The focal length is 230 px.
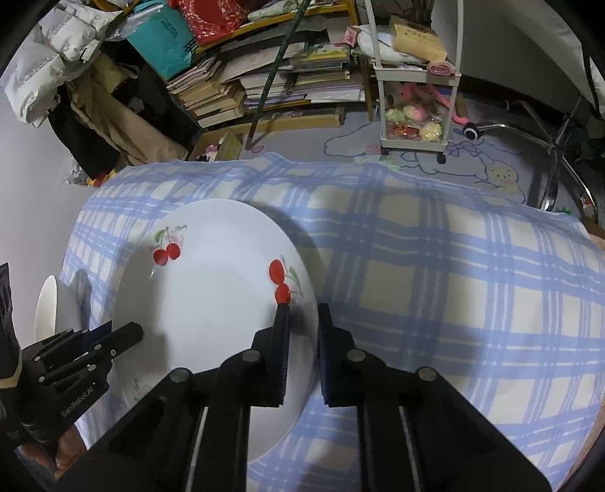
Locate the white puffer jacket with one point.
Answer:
(49, 56)

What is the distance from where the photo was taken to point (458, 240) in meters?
0.122

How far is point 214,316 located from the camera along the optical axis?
0.493 ft

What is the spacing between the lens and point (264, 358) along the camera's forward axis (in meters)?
0.079

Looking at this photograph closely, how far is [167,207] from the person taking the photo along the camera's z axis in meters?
0.200

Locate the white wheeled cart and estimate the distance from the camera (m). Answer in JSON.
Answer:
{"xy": [416, 94], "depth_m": 0.551}

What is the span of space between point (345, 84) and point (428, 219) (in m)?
0.684

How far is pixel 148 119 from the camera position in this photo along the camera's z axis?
0.687 metres

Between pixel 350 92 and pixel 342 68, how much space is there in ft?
0.293

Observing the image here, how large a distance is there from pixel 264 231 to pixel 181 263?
0.287ft

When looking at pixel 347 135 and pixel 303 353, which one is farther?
pixel 347 135

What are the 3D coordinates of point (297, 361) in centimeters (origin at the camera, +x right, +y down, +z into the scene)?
(-0.2, 5.7, 11.2)

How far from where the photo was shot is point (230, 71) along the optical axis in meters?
0.581

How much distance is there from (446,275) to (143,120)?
1.039m

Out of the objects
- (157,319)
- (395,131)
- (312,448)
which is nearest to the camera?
(312,448)

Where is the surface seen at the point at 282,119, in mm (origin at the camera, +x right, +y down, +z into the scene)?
(-71, -479, 749)

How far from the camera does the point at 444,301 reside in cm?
11.1

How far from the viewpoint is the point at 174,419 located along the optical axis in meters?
0.046

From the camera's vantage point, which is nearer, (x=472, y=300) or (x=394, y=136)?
(x=472, y=300)
